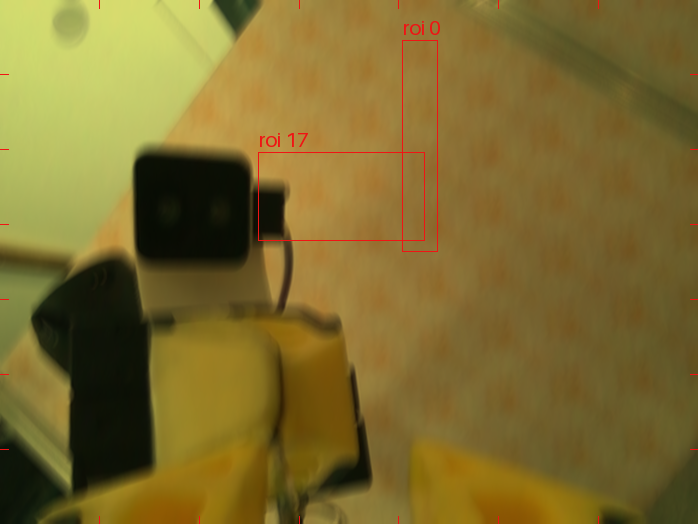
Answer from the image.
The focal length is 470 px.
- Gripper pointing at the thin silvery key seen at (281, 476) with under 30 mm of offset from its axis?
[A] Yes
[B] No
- A
